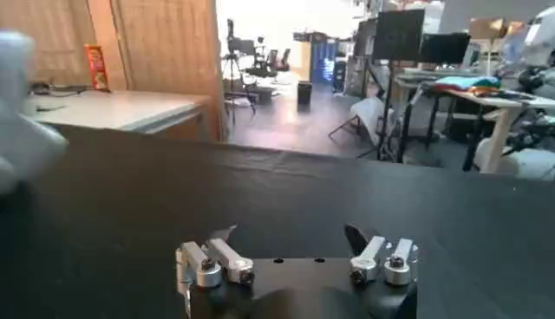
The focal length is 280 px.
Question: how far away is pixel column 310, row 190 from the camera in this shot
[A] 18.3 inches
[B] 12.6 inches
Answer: A

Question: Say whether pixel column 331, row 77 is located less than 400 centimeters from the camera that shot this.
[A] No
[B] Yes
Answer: A

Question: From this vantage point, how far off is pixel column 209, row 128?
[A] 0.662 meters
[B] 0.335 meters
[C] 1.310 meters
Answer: C

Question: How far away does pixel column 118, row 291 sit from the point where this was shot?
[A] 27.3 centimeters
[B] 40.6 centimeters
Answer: A

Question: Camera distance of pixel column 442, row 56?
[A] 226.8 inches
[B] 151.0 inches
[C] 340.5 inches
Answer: B

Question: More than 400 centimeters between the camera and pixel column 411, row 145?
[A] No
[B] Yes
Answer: A

